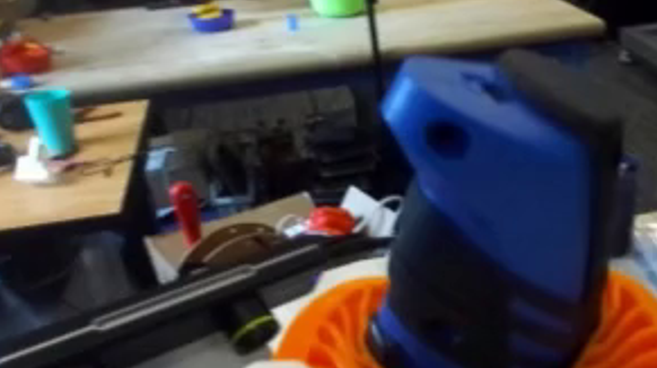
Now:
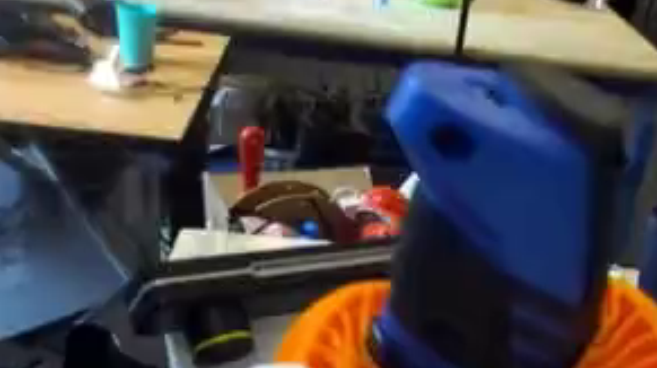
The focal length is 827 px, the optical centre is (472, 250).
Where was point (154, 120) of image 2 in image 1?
[89, 200]
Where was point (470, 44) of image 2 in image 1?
[386, 46]
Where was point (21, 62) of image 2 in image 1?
out of view
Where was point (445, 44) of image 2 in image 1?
[362, 52]
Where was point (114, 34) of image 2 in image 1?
[30, 127]
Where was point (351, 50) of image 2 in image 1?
[271, 82]
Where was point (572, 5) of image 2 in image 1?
out of view
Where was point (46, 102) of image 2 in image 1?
out of view
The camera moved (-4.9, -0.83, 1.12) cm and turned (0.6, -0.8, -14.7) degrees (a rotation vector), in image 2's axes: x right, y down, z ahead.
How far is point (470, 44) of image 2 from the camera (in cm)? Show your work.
Same point in image 1: (386, 46)
Lens distortion: small
With the camera's turn undone = (386, 46) rotated by (-0.6, 0.8, 14.7) degrees = (451, 42)
Shift in x = 451 - 470 = -19 px
Pixels from centre = 451 - 472 = -21 px
Depth = (focal length * move right - pixels from centre * move ahead) / shift = (827 * (-4.9) - (-21) * 1.12) / (-19) = (-4052.3 - (-23.52)) / (-19) = -4028.78 / (-19) = 212.0 cm
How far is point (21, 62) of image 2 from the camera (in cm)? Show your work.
Same point in image 1: out of view, so can't triangulate
Depth by eye: about 154.3 cm
